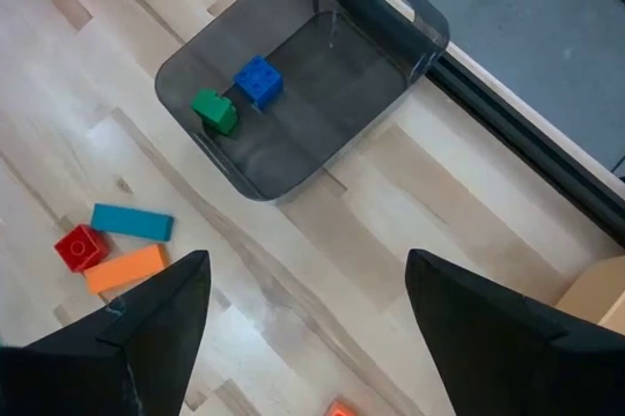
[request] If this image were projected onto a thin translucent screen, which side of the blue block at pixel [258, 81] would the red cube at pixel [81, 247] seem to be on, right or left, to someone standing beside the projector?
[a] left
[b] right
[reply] [a]
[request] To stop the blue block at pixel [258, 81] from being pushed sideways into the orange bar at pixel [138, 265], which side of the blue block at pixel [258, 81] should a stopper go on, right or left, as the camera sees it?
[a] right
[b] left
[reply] [b]
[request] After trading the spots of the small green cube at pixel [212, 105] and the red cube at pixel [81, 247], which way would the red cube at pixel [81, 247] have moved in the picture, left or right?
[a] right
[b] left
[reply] [a]
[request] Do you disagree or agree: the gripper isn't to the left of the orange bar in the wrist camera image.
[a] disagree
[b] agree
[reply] [b]
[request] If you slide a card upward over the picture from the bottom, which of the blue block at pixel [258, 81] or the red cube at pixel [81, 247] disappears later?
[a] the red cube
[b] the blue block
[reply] [b]
